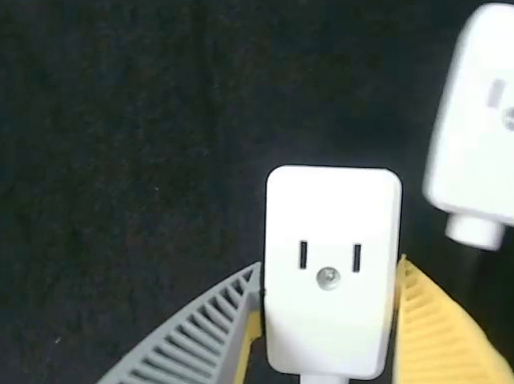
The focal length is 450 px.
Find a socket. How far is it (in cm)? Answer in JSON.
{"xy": [331, 264], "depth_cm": 10.6}
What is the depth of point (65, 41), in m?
0.140
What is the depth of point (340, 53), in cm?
12.9
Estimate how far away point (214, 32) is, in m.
0.133
